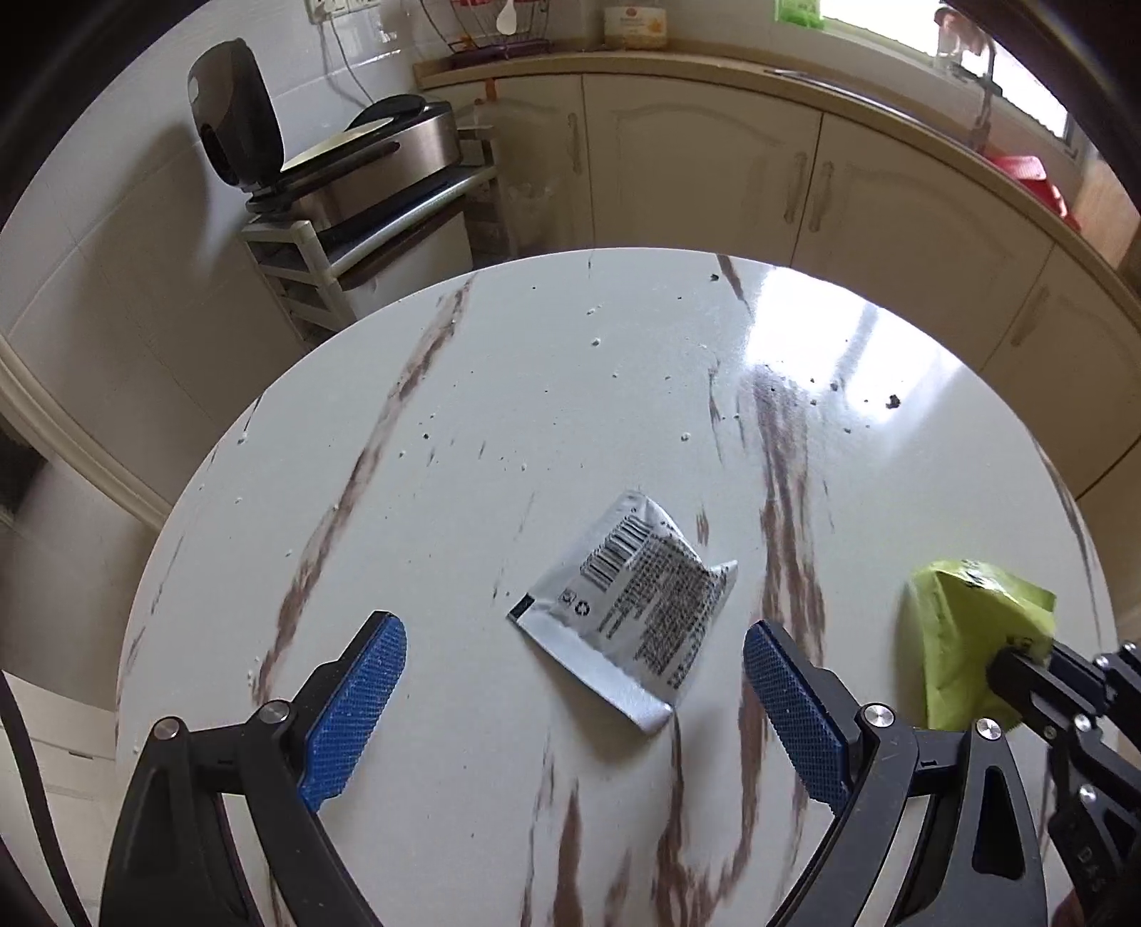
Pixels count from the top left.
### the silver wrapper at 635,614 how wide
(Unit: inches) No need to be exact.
Approx. 2 in

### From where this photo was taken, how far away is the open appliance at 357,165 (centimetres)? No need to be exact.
Approx. 44 cm

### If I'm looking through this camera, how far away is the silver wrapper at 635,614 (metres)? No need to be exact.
Approx. 0.12 m

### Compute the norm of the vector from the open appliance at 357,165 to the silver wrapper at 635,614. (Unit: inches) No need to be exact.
Approx. 26 in

